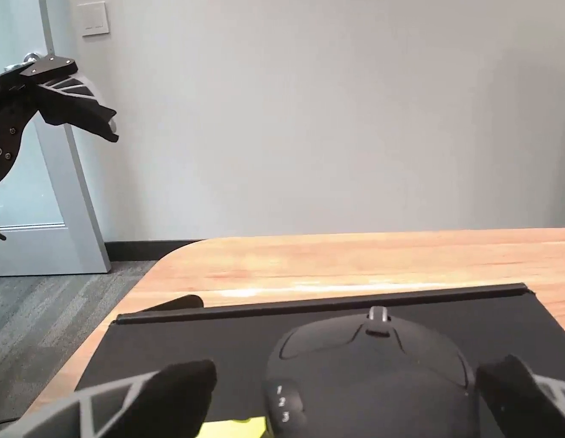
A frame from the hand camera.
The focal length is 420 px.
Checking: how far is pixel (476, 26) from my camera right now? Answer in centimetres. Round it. 155
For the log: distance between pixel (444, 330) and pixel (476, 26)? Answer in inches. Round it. 69
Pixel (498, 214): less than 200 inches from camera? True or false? True.
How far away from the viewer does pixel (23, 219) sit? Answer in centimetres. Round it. 204
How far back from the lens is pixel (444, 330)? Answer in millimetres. 176
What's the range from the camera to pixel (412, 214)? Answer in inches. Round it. 75
